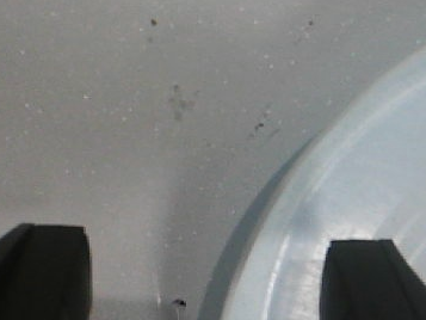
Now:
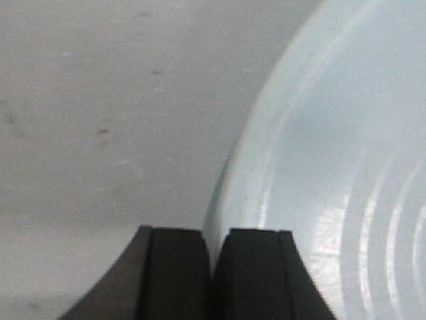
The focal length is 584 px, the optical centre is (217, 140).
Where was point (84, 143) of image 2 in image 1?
[254, 138]
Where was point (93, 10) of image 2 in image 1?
[286, 19]
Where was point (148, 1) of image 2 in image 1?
[335, 18]
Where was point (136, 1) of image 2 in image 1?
[325, 17]
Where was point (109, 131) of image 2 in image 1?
[278, 131]
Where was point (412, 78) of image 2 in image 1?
out of view
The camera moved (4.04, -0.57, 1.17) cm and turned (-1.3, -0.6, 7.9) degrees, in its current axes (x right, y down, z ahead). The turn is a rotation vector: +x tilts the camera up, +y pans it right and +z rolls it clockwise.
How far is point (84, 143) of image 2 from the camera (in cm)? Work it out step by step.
Match in image 1: (254, 138)
Lens distortion: small
Without the rotation = (254, 138) rotated by (1.3, 0.6, -7.9) degrees = (259, 119)
Disparity in x = 259 - 84 = 175 px
Pixels from centre = 259 - 217 = 42 px
Depth = (focal length * move right - pixels from centre * move ahead) / disparity = (584 * 4.04 - 42 * 1.17) / 175 = (2359.36 - 49.14) / 175 = 2310.22 / 175 = 13.2 cm
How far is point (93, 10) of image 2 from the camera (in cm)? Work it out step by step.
Match in image 1: (286, 19)
Lens distortion: small
Without the rotation = (286, 19) rotated by (1.3, 0.6, -7.9) degrees = (274, -4)
Disparity in x = 274 - 93 = 181 px
Pixels from centre = 274 - 217 = 57 px
Depth = (focal length * move right - pixels from centre * move ahead) / disparity = (584 * 4.04 - 57 * 1.17) / 181 = (2359.36 - 66.69) / 181 = 2292.67 / 181 = 12.7 cm
